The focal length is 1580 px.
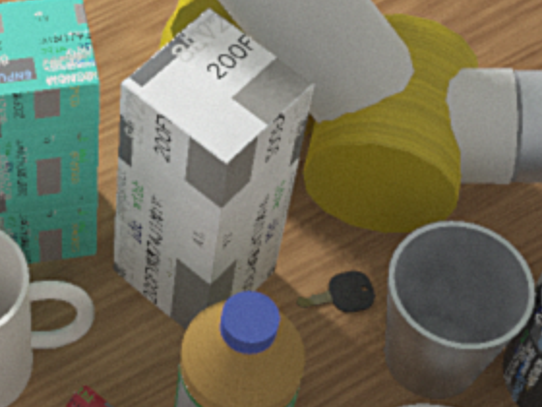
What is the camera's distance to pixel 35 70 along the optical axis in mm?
837

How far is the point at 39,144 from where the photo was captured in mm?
872

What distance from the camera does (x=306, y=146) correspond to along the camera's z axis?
105.0cm

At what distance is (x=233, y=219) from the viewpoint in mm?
863

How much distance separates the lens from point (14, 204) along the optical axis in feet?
3.01
